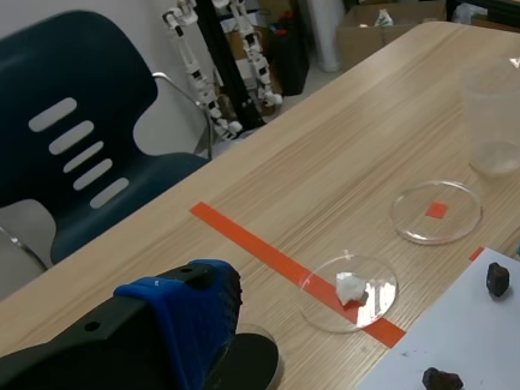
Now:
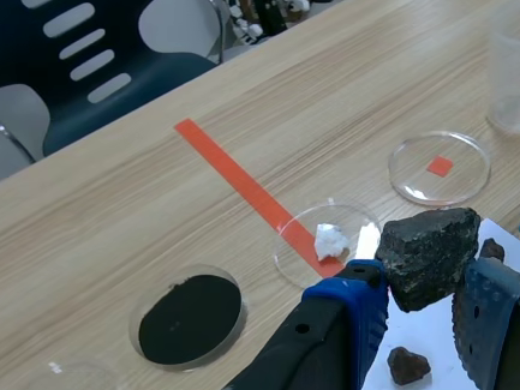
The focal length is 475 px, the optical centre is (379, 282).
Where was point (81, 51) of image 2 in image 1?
[82, 163]
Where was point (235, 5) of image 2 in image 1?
[215, 107]
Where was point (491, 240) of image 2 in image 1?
[495, 264]
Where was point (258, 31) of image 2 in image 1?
[238, 127]
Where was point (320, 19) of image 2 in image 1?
[303, 106]
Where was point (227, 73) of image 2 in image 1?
[228, 160]
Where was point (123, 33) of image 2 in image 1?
[118, 143]
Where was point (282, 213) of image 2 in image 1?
[301, 269]
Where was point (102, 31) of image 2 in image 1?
[101, 143]
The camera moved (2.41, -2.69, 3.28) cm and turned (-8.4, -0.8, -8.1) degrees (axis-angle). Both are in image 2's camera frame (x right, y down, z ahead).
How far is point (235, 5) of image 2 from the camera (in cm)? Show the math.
In image 1: (215, 107)
Lens distortion: small
Without the rotation = (215, 107) rotated by (8.4, 0.8, 8.1) degrees = (244, 1)
Shift in x = 244 - 235 = 9 px, too small to triangulate
Depth ≈ 181.6 cm
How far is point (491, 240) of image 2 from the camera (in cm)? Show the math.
In image 1: (495, 264)
Lens distortion: small
Without the rotation = (495, 264) rotated by (8.4, 0.8, 8.1) degrees = (510, 211)
Shift in y = 211 - 240 = -29 px
Pixels from centre = 211 - 282 = -71 px
Depth = (focal length × move down - pixels from centre × move ahead) / shift = (475 × (-2.69) - (-71) × 3.28) / (-29) = (-1277.75 - (-232.88)) / (-29) = -1044.87 / (-29) = 36.0 cm
